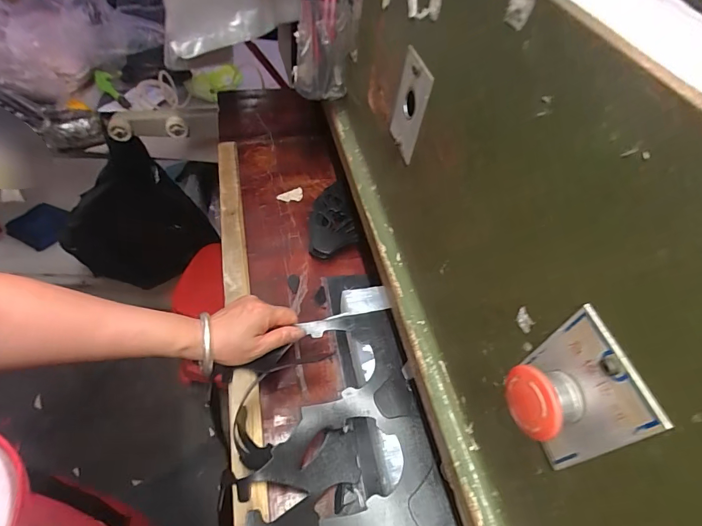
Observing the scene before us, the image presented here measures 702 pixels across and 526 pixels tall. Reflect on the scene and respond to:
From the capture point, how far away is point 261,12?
543 mm

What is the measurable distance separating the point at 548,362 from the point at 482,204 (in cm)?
11.4

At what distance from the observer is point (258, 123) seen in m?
0.776

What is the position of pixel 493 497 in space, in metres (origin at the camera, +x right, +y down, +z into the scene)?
(0.109, 0.181, 0.310)

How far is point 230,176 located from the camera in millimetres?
629

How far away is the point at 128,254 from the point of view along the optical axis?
1.041 meters

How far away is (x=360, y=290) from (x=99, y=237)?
82.2 cm

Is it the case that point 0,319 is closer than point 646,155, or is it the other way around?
point 646,155

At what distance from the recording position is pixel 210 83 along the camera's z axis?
108.4 centimetres

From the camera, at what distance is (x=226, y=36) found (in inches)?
22.11

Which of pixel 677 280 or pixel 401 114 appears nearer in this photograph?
pixel 677 280

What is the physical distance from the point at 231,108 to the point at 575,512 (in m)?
0.832

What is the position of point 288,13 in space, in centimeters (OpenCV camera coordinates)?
(-10.4, -40.5, 63.5)

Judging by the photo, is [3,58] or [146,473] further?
[146,473]

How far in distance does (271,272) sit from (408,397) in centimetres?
25.8

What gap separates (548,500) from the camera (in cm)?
25.0

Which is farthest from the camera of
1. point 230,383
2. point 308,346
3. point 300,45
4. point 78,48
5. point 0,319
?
point 78,48

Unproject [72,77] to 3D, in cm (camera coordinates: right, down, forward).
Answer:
(-72.6, -48.3, 99.5)

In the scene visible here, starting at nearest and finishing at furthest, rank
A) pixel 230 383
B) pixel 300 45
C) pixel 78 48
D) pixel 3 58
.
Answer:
pixel 230 383
pixel 300 45
pixel 3 58
pixel 78 48

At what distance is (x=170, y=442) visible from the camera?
1202 millimetres

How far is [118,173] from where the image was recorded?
0.842 m

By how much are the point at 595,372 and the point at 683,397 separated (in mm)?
40

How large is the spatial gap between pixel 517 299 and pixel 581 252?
6.1 centimetres
